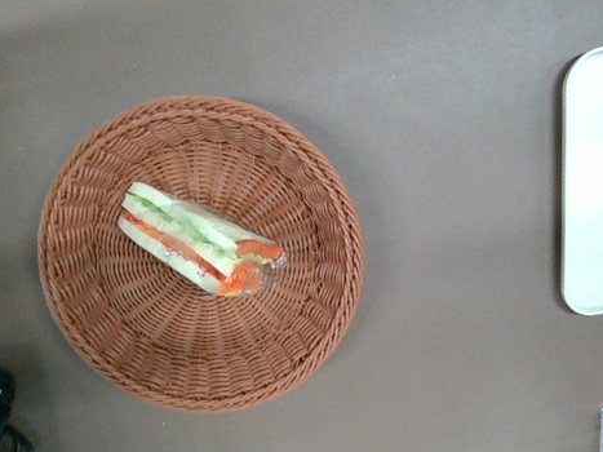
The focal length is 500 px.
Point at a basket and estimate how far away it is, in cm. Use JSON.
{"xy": [314, 342], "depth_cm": 49.2}
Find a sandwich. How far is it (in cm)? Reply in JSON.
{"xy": [199, 238], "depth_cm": 39.9}
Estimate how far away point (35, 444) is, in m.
0.56
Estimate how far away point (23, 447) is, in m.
0.55
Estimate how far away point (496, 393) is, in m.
0.57
